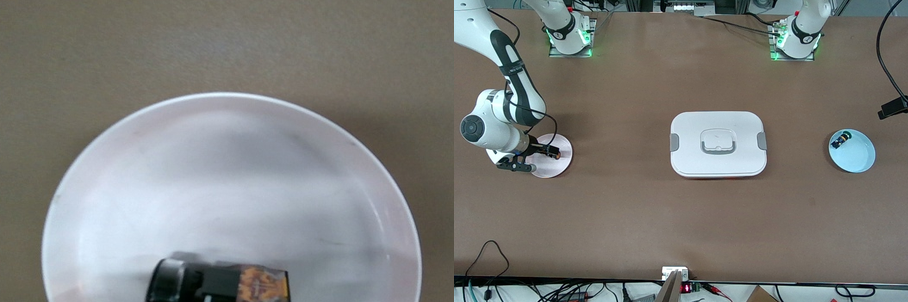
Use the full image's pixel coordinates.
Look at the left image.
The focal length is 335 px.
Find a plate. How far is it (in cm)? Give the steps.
Location: (232, 171)
Edge pixels: (42, 248), (419, 248)
Size in the image = 419 − 42 = 377 px
Actual size ≈ 18.2 cm
Distance = focal length × actual size ÷ size in the image = 335 × 18.2 ÷ 377 = 16.2 cm
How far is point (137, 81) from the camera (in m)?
0.16
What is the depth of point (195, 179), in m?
0.17
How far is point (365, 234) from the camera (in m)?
0.17
